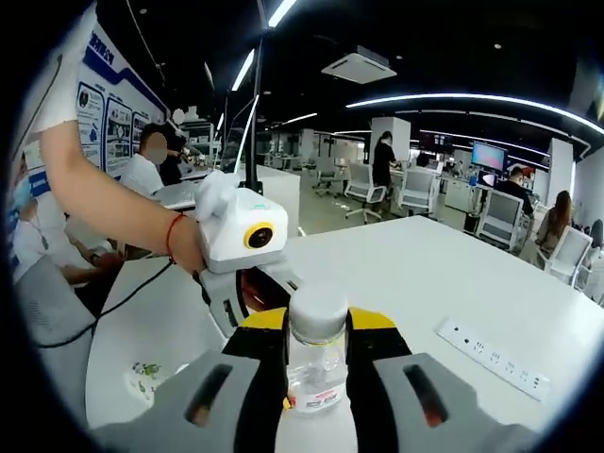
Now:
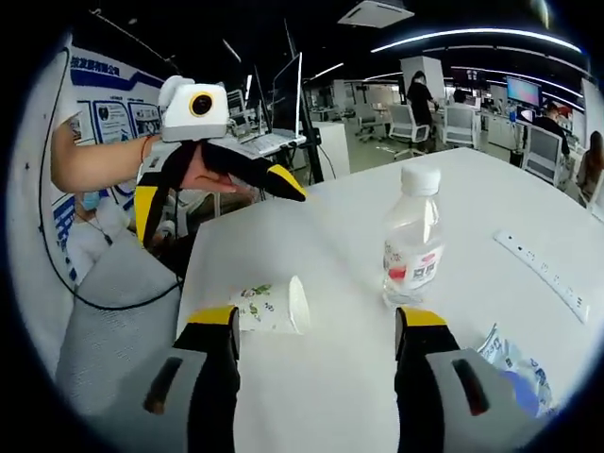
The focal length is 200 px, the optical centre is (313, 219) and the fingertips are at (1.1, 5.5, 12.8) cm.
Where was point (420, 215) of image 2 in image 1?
[316, 361]
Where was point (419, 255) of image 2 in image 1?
[312, 394]
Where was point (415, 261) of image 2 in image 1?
[308, 398]
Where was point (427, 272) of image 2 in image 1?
[327, 401]
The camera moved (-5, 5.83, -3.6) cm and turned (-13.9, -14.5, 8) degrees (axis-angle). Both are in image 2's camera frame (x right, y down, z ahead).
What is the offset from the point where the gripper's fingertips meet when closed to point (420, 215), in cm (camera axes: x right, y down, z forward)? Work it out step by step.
Same point in image 1: (316, 361)
Lens distortion: too large to triangulate
Depth ~ 14.3 cm
Right of the camera ~ 8.6 cm
Down from the camera ~ -0.3 cm
Offset = (right, down, depth) - fingertips = (8.6, -0.3, 14.3) - (1.1, 5.5, 12.8) = (7.5, -5.8, 1.5) cm
If I closed now, would that point be between the fingertips? no
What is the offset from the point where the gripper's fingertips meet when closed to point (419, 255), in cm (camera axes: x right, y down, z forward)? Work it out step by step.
Same point in image 1: (312, 394)
Lens distortion: too large to triangulate
Depth ~ 15.0 cm
Right of the camera ~ 9.0 cm
Down from the camera ~ 3.0 cm
Offset = (right, down, depth) - fingertips = (9.0, 3.0, 15.0) - (1.1, 5.5, 12.8) = (7.9, -2.5, 2.2) cm
If I closed now, would that point be between the fingertips? no
